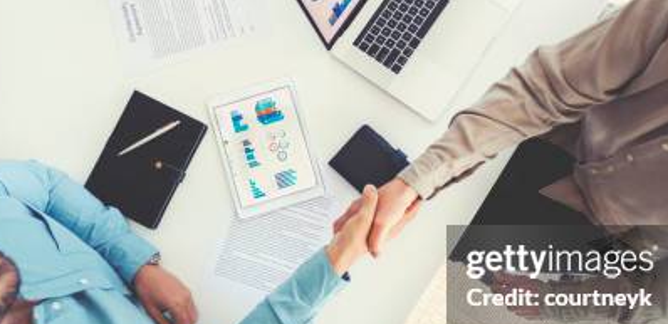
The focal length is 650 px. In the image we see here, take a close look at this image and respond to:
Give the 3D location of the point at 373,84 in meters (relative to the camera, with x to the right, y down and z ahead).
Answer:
(0.07, -0.14, 1.20)

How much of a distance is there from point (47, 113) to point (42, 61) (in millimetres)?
102

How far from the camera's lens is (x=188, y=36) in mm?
1255

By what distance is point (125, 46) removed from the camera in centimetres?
127

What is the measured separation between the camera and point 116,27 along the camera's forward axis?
1.28m

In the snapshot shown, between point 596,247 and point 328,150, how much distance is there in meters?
0.58

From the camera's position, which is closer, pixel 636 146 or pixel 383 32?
pixel 636 146

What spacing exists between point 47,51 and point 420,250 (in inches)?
31.7

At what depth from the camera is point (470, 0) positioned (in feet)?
3.89

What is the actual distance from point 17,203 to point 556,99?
2.93ft

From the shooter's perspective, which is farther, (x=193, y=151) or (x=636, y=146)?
(x=193, y=151)

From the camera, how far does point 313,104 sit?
1202mm

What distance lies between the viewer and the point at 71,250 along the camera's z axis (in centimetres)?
111

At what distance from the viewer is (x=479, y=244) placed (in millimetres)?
1317

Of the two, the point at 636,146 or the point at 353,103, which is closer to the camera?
the point at 636,146

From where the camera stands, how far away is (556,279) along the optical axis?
1334 mm

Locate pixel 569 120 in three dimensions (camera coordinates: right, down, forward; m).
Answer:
(0.40, -0.07, 1.10)

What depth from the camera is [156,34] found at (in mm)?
1263

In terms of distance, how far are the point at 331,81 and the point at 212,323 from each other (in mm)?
488

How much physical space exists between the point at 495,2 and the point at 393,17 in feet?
0.61

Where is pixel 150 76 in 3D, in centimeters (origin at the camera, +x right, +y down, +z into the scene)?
(-35, -16, 125)
